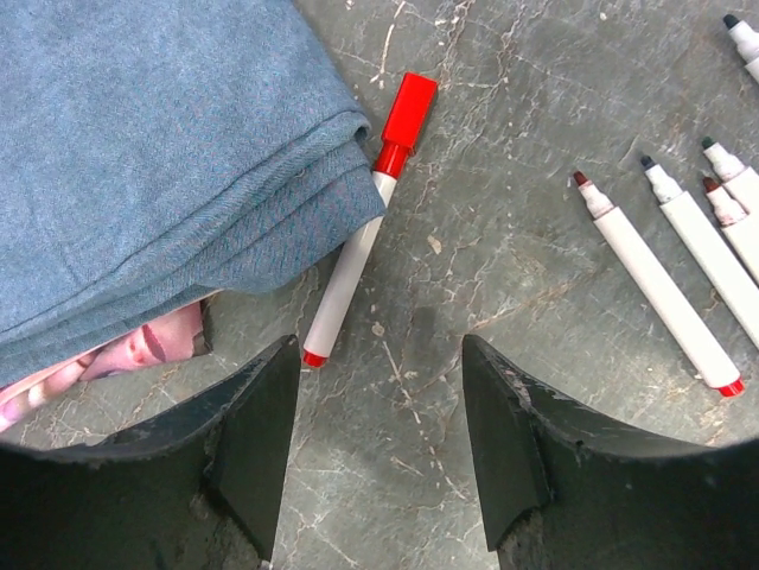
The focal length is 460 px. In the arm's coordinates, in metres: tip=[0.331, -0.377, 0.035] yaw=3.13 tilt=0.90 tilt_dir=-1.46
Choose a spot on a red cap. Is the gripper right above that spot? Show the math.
Red cap: pixel (415, 97)
Going straight down, the gripper lands at: (387, 338)
Gap right in the picture ≈ 0.012 m
Gap up in the picture ≈ 0.080 m
Picture right, in the arm's axes = (cos(yaw), sin(yaw)) = (cos(3.13), sin(3.13)) = (-1.000, 0.012)
Picture up, in the arm's axes = (-sin(yaw), cos(yaw)) = (-0.012, -1.000)
Move = gap right · picture right + gap up · picture up = 0.012 · (-1.000, 0.012) + 0.080 · (-0.012, -1.000) = (-0.013, -0.080) m
New position = tip + move = (0.331, -0.377) + (-0.013, -0.080) = (0.318, -0.457) m
Length of the move = √((-0.013)² + (-0.080)²) = 0.081 m
Lined up (within 0.02 m)? 0.081 ≥ 0.02, so no
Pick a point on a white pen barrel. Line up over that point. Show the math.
White pen barrel: pixel (709, 359)
Going straight down, the gripper lands at: (387, 338)
Gap right in the picture ≈ 0.106 m
Gap up in the picture ≈ -0.006 m
Picture right, in the arm's axes = (cos(yaw), sin(yaw)) = (cos(3.13), sin(3.13)) = (-1.000, 0.012)
Picture up, in the arm's axes = (-sin(yaw), cos(yaw)) = (-0.012, -1.000)
Move = gap right · picture right + gap up · picture up = 0.106 · (-1.000, 0.012) + (-0.006) · (-0.012, -1.000) = (-0.106, 0.007) m
New position = tip + move = (0.331, -0.377) + (-0.106, 0.007) = (0.225, -0.370) m
Length of the move = √((-0.106)² + 0.007²) = 0.106 m
Already lined up (within 0.02 m)? 0.106 ≥ 0.02, so no
